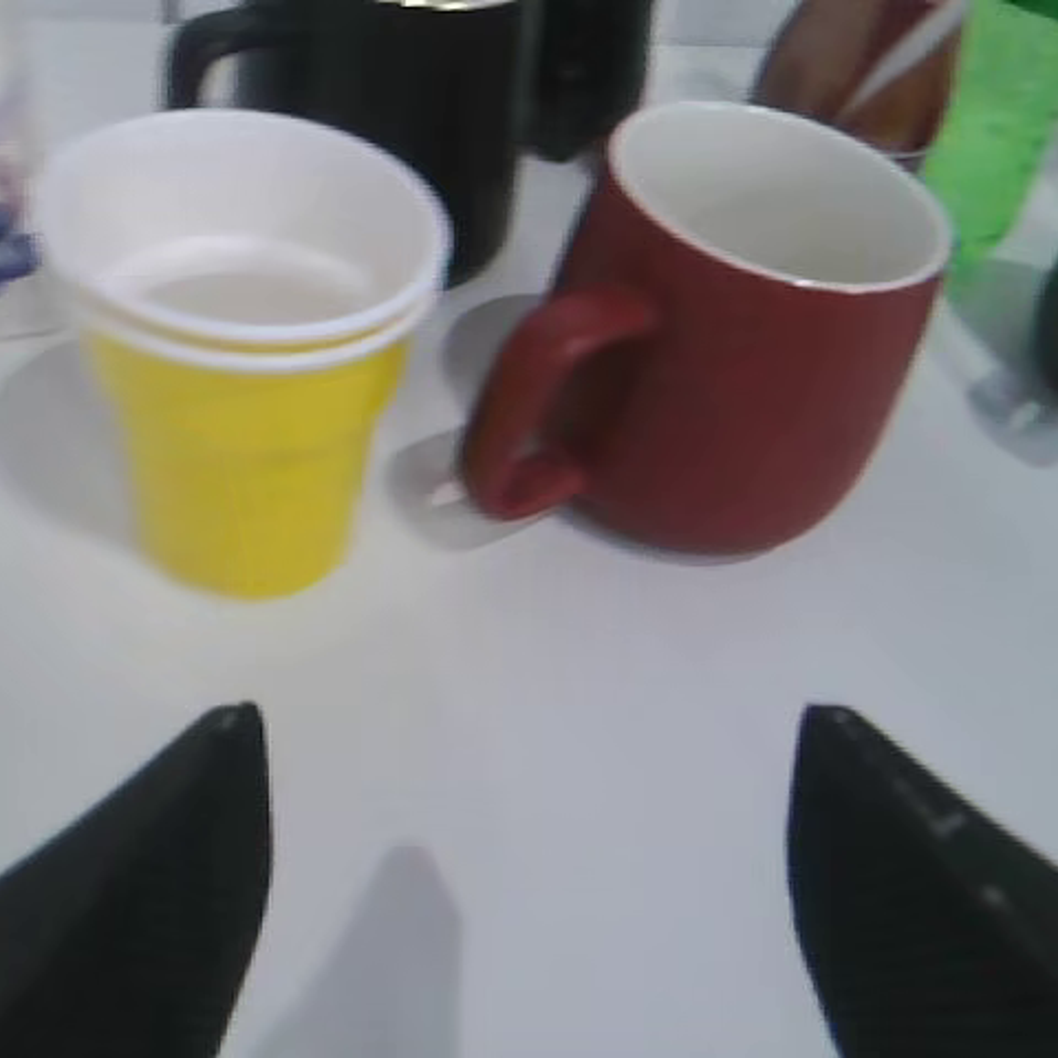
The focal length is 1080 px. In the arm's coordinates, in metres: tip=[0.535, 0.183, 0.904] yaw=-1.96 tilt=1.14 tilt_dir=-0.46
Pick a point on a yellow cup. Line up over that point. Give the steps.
Yellow cup: pixel (243, 355)
Where the gripper would land: (436, 1055)
Gap right in the picture ≈ -0.045 m
Gap up in the picture ≈ 0.082 m
Picture right, in the arm's axes = (cos(yaw), sin(yaw)) = (cos(-1.96), sin(-1.96)) = (-0.379, -0.925)
Picture up, in the arm's axes = (-sin(yaw), cos(yaw)) = (0.925, -0.379)
Move = gap right · picture right + gap up · picture up = -0.045 · (-0.379, -0.925) + 0.082 · (0.925, -0.379) = (0.093, 0.011) m
Target = tip + move = (0.535, 0.183) + (0.093, 0.011) = (0.628, 0.194) m
Distance to move = √(0.093² + 0.011²) = 0.094 m
Lined up before moving (within 0.02 m)? 0.094 ≥ 0.02, so no
